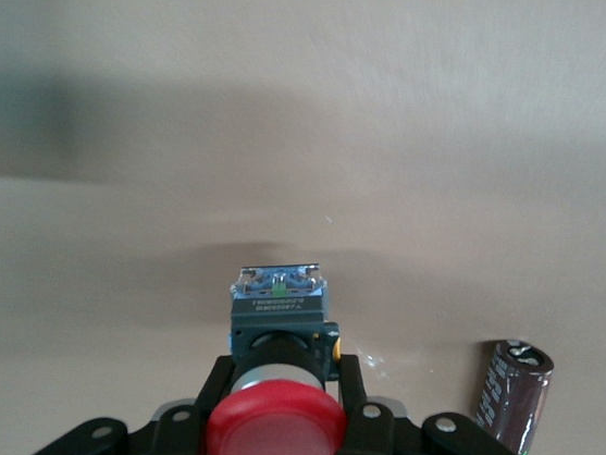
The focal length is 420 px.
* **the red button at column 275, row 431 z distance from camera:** 11.2 cm.
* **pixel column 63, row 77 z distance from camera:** 18.6 cm.
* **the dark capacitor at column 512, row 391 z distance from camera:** 22.2 cm.
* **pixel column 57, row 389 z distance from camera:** 23.6 cm.
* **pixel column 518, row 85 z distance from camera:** 19.5 cm.
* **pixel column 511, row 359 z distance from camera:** 22.5 cm.
